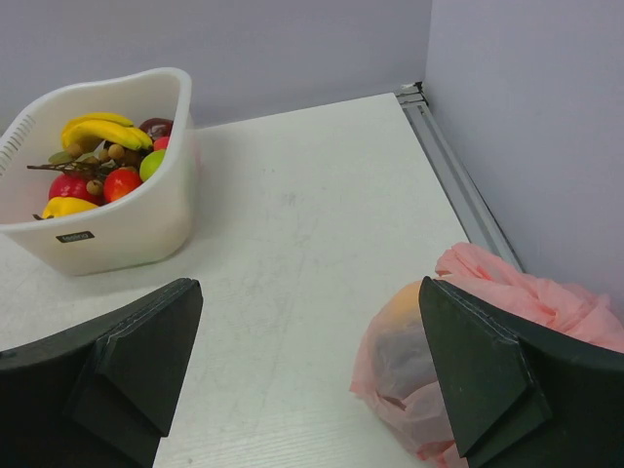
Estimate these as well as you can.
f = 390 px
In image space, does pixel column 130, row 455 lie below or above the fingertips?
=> below
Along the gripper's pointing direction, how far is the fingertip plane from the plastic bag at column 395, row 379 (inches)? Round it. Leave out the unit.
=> 2
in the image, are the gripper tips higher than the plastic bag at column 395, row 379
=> yes
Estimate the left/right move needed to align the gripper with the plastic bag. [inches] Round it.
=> right: 3
